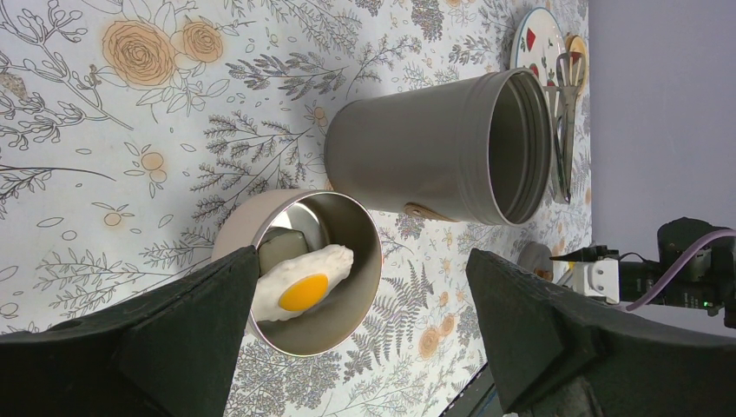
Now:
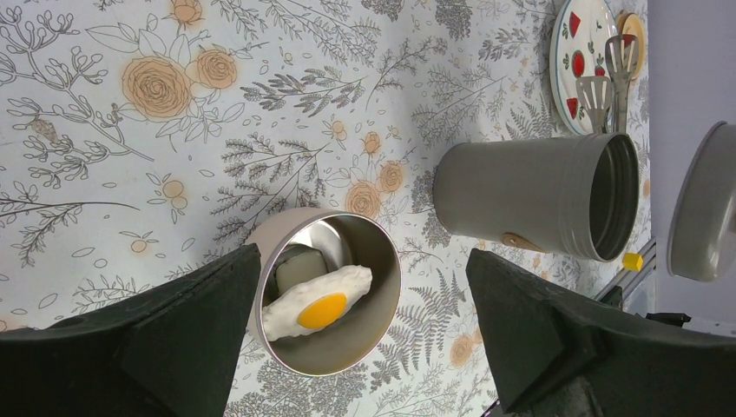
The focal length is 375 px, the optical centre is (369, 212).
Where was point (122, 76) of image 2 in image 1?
[103, 37]
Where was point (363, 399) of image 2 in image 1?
[336, 389]
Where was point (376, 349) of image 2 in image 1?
[350, 338]
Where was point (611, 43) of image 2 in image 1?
[561, 58]
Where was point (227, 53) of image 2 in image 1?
[214, 27]
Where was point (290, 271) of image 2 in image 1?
[272, 251]
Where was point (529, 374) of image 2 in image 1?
on the gripper
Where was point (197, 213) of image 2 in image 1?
[176, 188]
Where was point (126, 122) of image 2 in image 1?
[105, 85]
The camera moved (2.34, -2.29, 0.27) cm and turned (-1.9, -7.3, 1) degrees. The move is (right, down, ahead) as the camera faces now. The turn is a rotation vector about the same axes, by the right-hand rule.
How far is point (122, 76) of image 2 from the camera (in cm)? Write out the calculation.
Match in image 1: (103, 37)
Lens distortion: small
With the camera's turn undone = (103, 37) rotated by (1.9, 7.3, -1) degrees = (163, 40)
Shift in x = 163 − 122 = 41 px
Pixels from centre = 163 − 369 = -206 px
Depth = (focal length × move right − pixels from centre × move ahead) ÷ shift = (375 × 2.34 − (-206) × 0.27) ÷ 41 = (877.5 − (-55.62)) ÷ 41 = 933.12 ÷ 41 = 22.8 cm
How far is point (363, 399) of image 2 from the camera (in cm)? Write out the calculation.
Match in image 1: (336, 389)
Lens distortion: small
With the camera's turn undone = (336, 389) rotated by (1.9, 7.3, -1) degrees = (387, 374)
Shift in y = 374 − 399 = -25 px
Pixels from centre = 374 − 212 = 162 px
Depth = (focal length × move down − pixels from centre × move ahead) ÷ shift = (375 × (-2.29) − 162 × 0.27) ÷ (-25) = (-858.75 − 43.74) ÷ (-25) = -902.49 ÷ (-25) = 36.1 cm
